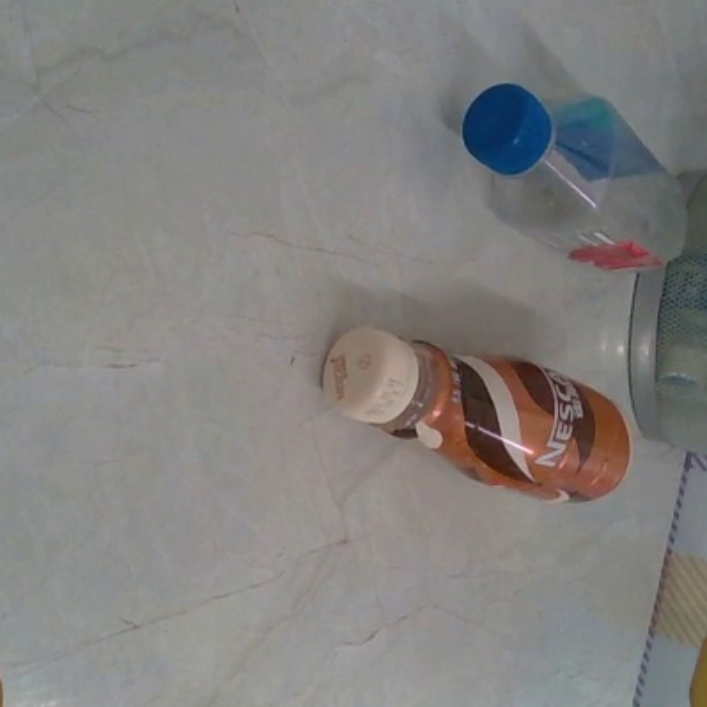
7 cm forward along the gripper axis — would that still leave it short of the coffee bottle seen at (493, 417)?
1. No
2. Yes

2.

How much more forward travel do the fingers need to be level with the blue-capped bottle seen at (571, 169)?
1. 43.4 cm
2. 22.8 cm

2.

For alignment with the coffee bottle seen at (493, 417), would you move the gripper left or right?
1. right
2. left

1.

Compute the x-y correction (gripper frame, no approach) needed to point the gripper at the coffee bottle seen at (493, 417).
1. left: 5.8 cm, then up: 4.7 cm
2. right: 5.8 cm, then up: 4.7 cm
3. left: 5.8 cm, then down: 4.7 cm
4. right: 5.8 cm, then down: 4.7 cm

4.

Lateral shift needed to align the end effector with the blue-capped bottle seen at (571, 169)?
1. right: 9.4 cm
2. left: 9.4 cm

1.

